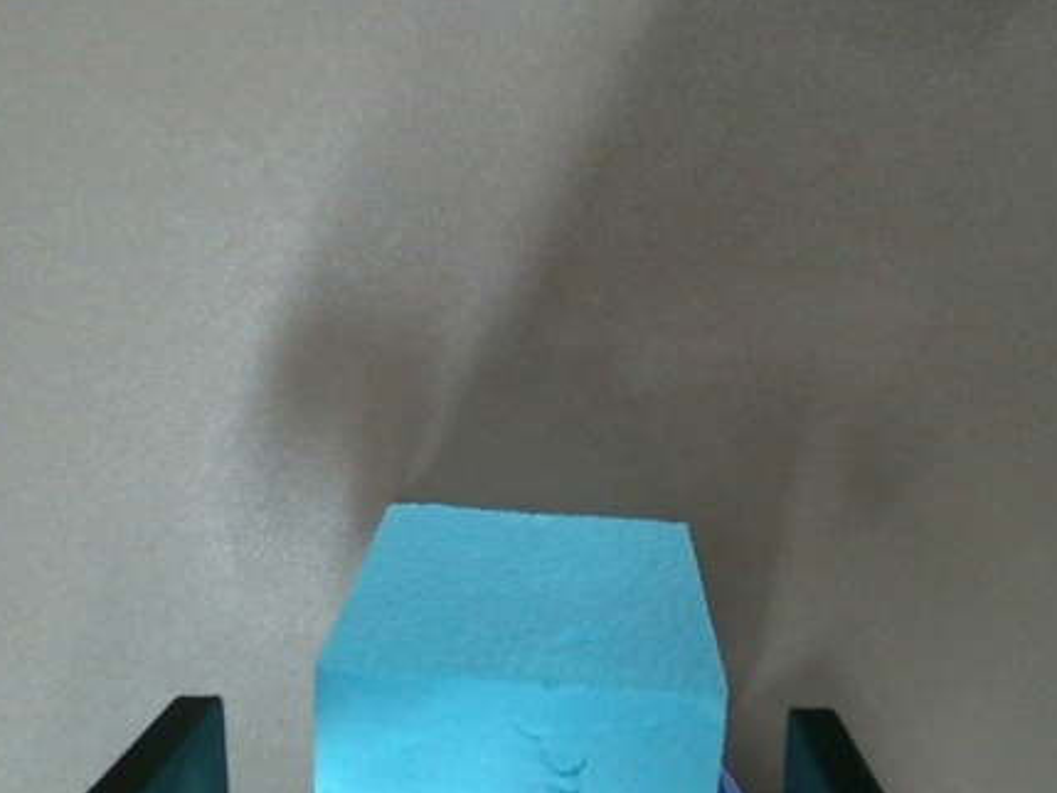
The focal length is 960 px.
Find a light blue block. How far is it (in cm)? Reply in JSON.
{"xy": [523, 693], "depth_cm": 13.1}
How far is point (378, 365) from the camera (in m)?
0.180
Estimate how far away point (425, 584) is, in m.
0.154
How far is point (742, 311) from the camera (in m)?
0.177
